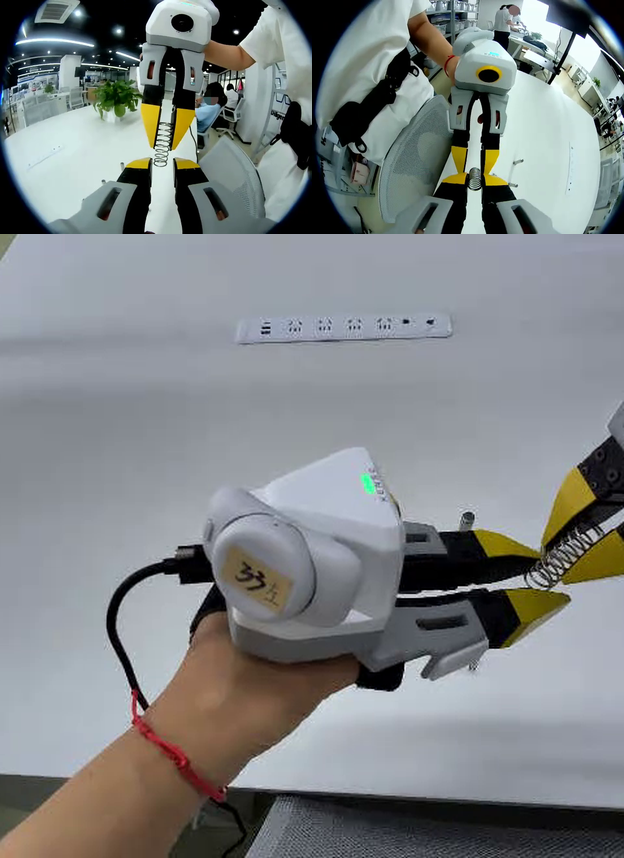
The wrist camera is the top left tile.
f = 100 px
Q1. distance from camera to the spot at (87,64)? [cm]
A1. 446.6cm

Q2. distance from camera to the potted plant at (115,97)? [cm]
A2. 59.2cm

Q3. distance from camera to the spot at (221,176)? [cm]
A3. 23.0cm

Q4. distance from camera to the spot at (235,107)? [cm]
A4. 200.5cm

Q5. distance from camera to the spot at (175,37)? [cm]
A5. 9.1cm

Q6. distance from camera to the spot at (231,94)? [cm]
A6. 201.1cm

